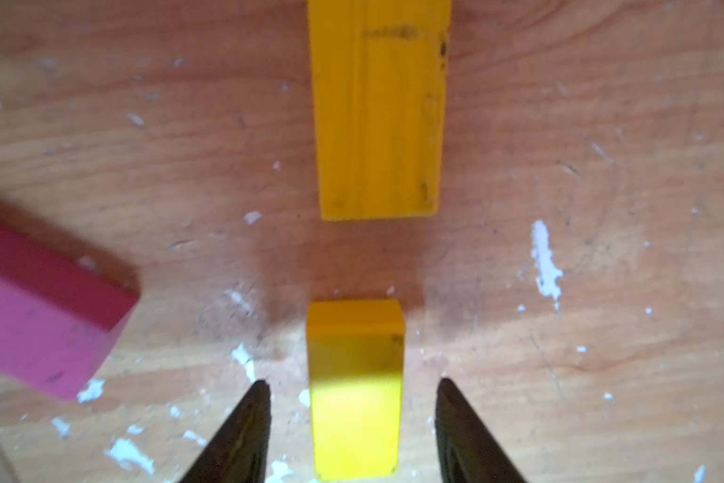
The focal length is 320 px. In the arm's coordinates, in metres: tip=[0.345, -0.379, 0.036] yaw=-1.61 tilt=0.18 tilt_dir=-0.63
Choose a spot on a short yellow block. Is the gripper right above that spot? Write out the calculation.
Short yellow block: at (354, 413)
Where the gripper would land: (352, 395)
Gap right in the picture ~ 0.000 m
Gap up in the picture ~ -0.004 m
Picture right, in the arm's axes = (cos(yaw), sin(yaw)) = (cos(-1.61), sin(-1.61)) = (-0.039, -0.999)
Picture up, in the arm's axes = (-sin(yaw), cos(yaw)) = (0.999, -0.039)
Move = gap right * picture right + gap up * picture up = 0.000 * (-0.039, -0.999) + (-0.004) * (0.999, -0.039) = (-0.004, 0.000) m
New position = tip + move = (0.345, -0.379) + (-0.004, 0.000) = (0.341, -0.379) m
Distance to move = sqrt((-0.004)**2 + 0.000**2) = 0.004 m
Lined up (within 0.02 m)? 0.004 < 0.02, so yes
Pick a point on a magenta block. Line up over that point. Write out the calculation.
Magenta block: at (3, 306)
Where the gripper would land: (352, 395)
Gap right in the picture ~ -0.086 m
Gap up in the picture ~ 0.035 m
Picture right, in the arm's axes = (cos(yaw), sin(yaw)) = (cos(-1.61), sin(-1.61)) = (-0.039, -0.999)
Picture up, in the arm's axes = (-sin(yaw), cos(yaw)) = (0.999, -0.039)
Move = gap right * picture right + gap up * picture up = -0.086 * (-0.039, -0.999) + 0.035 * (0.999, -0.039) = (0.038, 0.085) m
New position = tip + move = (0.345, -0.379) + (0.038, 0.085) = (0.383, -0.294) m
Distance to move = sqrt(0.038**2 + 0.085**2) = 0.093 m
Lined up to begin with (within 0.02 m)? 0.093 >= 0.02, so no
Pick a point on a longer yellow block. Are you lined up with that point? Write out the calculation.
Longer yellow block: at (378, 82)
Where the gripper would land: (352, 395)
Gap right in the picture ~ 0.006 m
Gap up in the picture ~ 0.082 m
Picture right, in the arm's axes = (cos(yaw), sin(yaw)) = (cos(-1.61), sin(-1.61)) = (-0.039, -0.999)
Picture up, in the arm's axes = (-sin(yaw), cos(yaw)) = (0.999, -0.039)
Move = gap right * picture right + gap up * picture up = 0.006 * (-0.039, -0.999) + 0.082 * (0.999, -0.039) = (0.082, -0.009) m
New position = tip + move = (0.345, -0.379) + (0.082, -0.009) = (0.427, -0.388) m
Distance to move = sqrt(0.082**2 + (-0.009)**2) = 0.082 m
Lined up (within 0.02 m)? 0.082 >= 0.02, so no
